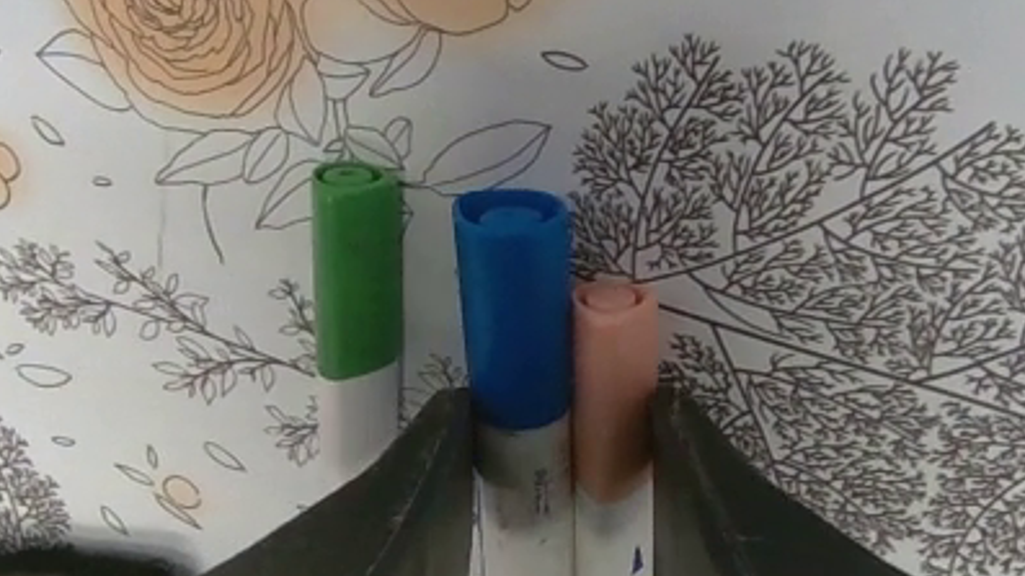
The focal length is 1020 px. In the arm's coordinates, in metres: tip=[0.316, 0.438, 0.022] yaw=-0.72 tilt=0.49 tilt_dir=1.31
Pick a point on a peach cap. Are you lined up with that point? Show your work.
Peach cap: at (613, 326)
Going straight down, the gripper lands at: (567, 415)
Offset right in the image ≈ 0.007 m
Offset up in the image ≈ 0.018 m
Image right, in the arm's axes = (cos(yaw), sin(yaw)) = (cos(-0.72), sin(-0.72)) = (0.752, -0.659)
Image up, in the arm's axes = (-sin(yaw), cos(yaw)) = (0.659, 0.752)
Move = offset right · image right + offset up · image up = 0.007 · (0.752, -0.659) + 0.018 · (0.659, 0.752) = (0.017, 0.009) m
Target = tip + move = (0.316, 0.438) + (0.017, 0.009) = (0.333, 0.447) m
Length of the move = √(0.017² + 0.009²) = 0.019 m
Lined up (within 0.02 m)? 0.019 < 0.02, so yes
